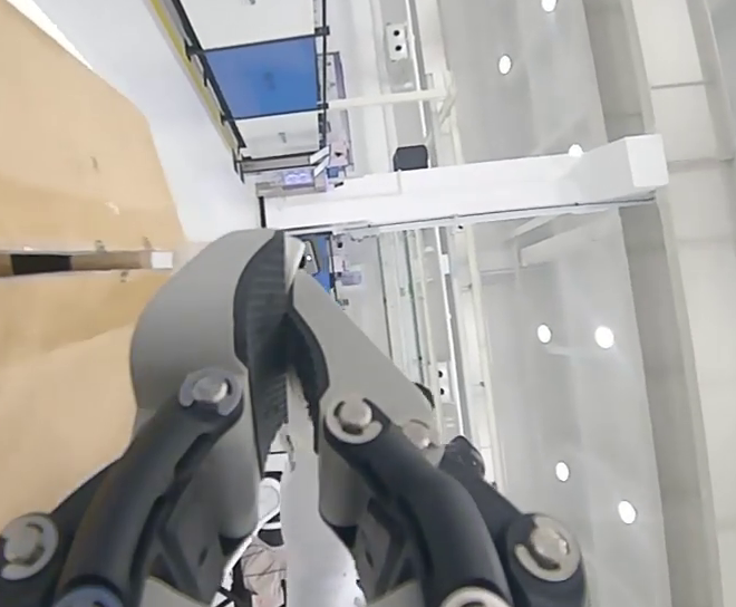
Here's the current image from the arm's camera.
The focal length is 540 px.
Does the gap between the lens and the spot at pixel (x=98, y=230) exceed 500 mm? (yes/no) no
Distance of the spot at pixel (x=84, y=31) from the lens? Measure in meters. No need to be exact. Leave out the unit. 2.01
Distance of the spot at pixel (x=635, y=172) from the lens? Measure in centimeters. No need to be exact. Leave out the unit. 458
